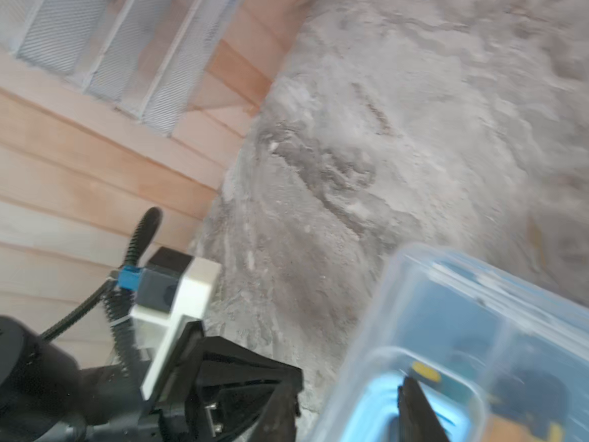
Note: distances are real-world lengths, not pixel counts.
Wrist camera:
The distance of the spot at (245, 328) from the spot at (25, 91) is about 44.4 centimetres.
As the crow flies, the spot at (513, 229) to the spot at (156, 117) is 47.2 centimetres.
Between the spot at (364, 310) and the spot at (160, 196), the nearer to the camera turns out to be the spot at (364, 310).
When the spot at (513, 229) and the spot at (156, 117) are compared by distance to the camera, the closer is the spot at (513, 229).
